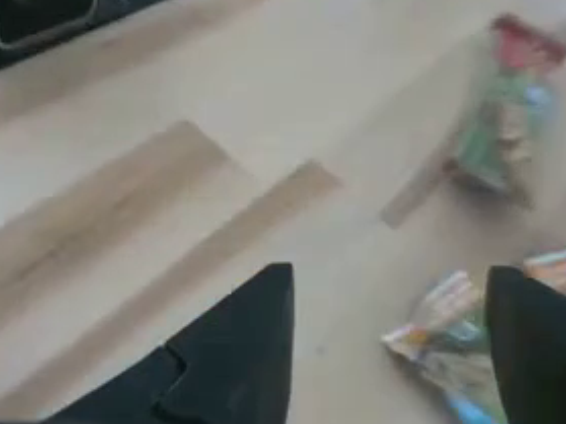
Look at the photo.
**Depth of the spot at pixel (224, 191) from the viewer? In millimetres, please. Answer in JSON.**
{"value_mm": 241}

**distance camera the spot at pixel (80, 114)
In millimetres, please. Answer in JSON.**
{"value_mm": 242}

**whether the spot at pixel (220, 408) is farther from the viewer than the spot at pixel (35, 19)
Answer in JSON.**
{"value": false}

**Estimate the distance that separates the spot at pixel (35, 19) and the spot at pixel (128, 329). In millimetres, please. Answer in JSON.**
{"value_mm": 116}

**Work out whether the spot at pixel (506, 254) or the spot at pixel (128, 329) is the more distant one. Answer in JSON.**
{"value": "spot at pixel (506, 254)"}

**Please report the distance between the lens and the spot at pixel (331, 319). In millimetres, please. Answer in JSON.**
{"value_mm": 223}

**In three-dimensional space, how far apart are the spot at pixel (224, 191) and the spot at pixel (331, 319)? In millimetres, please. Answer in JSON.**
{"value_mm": 60}

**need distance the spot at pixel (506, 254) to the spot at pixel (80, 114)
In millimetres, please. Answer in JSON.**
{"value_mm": 173}

